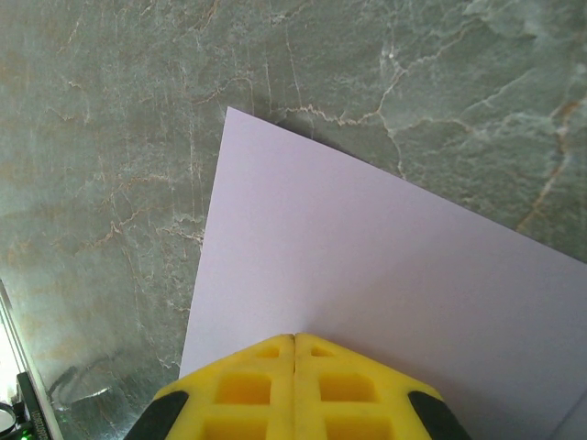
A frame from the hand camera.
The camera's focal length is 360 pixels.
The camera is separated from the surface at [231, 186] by 11.0 centimeters.
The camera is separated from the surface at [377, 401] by 6.5 centimeters.
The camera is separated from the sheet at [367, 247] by 7.9 centimeters.
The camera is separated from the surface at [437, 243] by 6.8 centimeters.
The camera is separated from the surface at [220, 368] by 7.3 centimeters.
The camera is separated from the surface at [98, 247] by 20.7 centimeters.
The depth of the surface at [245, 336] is 11.2 centimeters.
